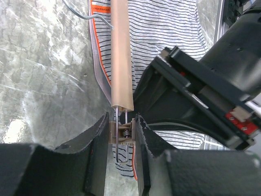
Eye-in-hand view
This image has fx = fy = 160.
Is the separation between the surface at 16,65 and the camera under 8 centimeters? Reply YES or NO.
Answer: NO
I'd like the distance from the camera to the surface at 36,59.
Answer: 19.1 centimeters
How much farther from the camera is the underwear at pixel 163,32 than the surface at 161,90?
Answer: 13.4 centimeters
Less than 2 centimeters from the camera: is that where the surface at 22,159 is? Reply YES or NO.
Answer: NO
Depth estimate for the surface at 84,97, please.
Answer: 21.5 centimeters
Do you think the surface at 213,124 or the surface at 11,98 is closer to the camera?
Answer: The surface at 213,124
